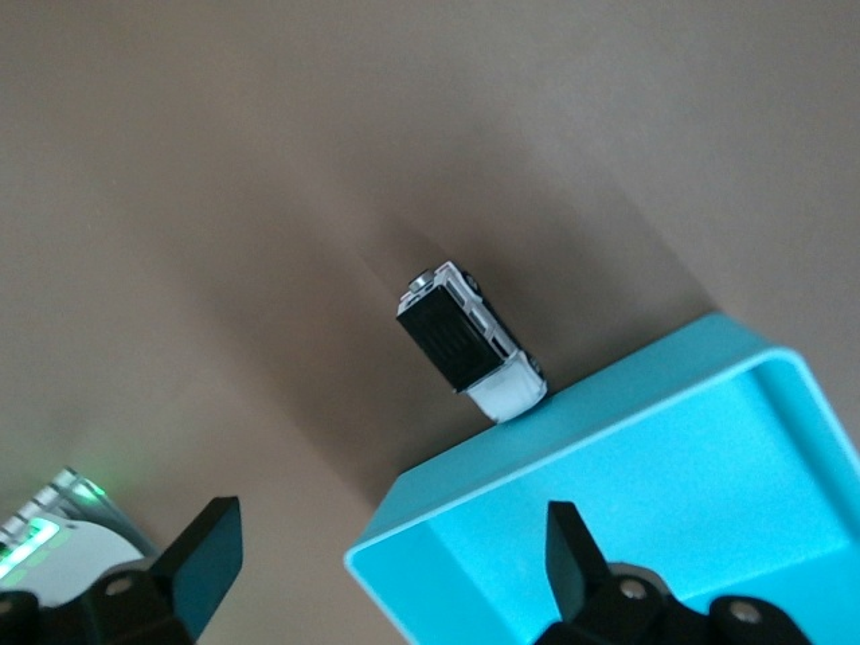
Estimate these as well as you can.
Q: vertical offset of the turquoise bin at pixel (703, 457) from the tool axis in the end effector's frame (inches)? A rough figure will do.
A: 3in down
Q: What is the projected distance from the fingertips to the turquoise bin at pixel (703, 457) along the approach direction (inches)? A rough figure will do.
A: 9in
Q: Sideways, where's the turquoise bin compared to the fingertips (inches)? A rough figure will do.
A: 9in right
